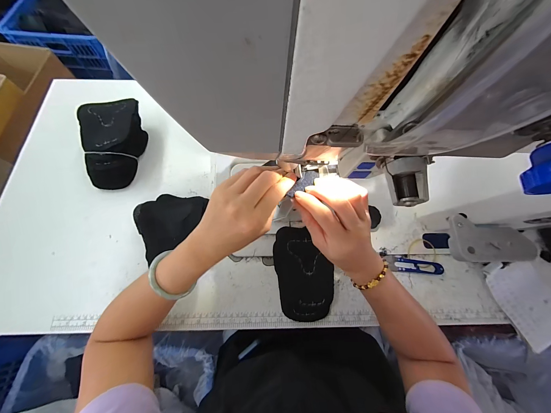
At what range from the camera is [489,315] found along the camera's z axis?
1.292 feet

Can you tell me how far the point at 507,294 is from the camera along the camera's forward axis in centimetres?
39.5

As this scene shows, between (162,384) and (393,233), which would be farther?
(162,384)

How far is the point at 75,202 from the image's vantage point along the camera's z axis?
44.7cm

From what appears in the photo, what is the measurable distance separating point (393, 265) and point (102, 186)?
1.819 feet

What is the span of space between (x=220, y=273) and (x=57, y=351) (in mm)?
450

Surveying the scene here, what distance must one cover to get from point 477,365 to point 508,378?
0.462 feet

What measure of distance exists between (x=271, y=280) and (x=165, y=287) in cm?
18.0

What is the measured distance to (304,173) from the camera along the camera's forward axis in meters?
0.268

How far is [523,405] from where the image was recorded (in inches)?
25.95

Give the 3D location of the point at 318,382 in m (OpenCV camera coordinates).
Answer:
(0.051, 0.207, 0.277)

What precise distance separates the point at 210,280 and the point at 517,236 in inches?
18.69

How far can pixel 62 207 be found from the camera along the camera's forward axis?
17.47 inches

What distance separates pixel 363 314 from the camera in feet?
1.288

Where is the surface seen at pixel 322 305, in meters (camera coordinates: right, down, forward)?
(0.077, 0.163, 0.386)

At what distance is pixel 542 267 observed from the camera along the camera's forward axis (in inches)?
16.63

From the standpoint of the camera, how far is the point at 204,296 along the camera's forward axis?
0.397 metres

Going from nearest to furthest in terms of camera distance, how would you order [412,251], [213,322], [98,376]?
[98,376] < [213,322] < [412,251]

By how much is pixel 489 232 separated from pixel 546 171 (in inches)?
13.83

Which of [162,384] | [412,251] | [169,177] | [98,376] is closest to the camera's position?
[98,376]

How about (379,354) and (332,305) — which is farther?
(379,354)

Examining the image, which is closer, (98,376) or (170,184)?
(98,376)

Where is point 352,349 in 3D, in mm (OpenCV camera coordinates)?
(158, 295, 484)
